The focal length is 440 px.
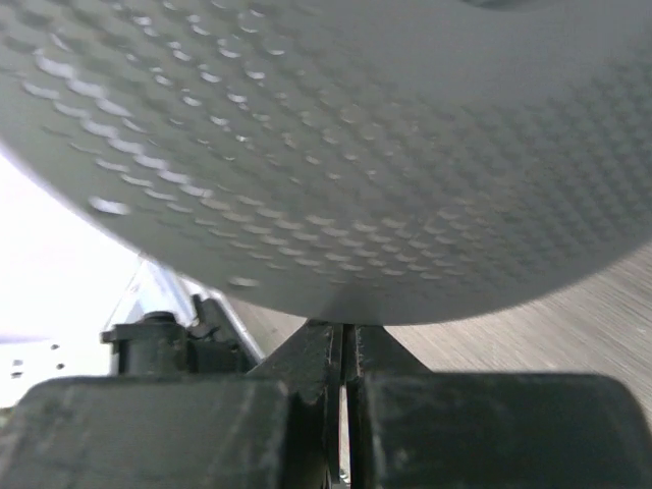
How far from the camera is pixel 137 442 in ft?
0.107

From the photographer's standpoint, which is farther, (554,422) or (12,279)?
(12,279)

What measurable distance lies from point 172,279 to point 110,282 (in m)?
0.157

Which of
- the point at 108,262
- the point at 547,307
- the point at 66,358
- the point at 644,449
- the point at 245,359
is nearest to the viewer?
the point at 644,449

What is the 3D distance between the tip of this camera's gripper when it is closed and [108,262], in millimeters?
674

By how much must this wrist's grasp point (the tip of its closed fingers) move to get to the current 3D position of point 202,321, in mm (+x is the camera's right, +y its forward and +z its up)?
(-162, 415, -77)

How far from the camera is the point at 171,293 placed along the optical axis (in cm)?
64.7

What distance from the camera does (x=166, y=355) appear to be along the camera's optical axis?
424 mm

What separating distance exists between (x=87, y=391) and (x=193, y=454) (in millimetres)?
11

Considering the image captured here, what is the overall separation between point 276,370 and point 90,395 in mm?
50

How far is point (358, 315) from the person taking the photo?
11.6 cm

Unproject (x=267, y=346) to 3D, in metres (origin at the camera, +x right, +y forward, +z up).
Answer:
(-0.065, 0.502, -0.116)

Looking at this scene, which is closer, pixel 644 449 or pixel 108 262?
pixel 644 449

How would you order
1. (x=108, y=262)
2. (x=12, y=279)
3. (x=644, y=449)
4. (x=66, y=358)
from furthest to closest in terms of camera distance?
(x=108, y=262)
(x=12, y=279)
(x=66, y=358)
(x=644, y=449)

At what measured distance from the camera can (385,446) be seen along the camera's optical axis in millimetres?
34

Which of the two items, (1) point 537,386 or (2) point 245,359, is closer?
(1) point 537,386

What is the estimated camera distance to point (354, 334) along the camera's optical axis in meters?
0.105

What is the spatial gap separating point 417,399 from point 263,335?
1.614 ft

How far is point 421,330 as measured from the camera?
0.380m

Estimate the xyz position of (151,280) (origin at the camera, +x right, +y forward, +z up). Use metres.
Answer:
(-0.267, 0.694, -0.056)

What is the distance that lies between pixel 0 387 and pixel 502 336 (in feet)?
1.311

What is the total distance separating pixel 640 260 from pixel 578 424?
1.044 feet

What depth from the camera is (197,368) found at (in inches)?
18.15

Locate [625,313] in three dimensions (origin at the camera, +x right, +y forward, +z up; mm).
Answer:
(202, 282, -46)

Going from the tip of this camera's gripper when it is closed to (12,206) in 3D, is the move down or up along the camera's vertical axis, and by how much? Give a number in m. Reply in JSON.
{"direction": "up", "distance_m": 0.070}

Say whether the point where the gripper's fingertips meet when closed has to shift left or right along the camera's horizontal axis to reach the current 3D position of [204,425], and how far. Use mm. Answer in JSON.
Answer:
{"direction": "left", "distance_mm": 16}

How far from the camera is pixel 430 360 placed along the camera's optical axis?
368mm
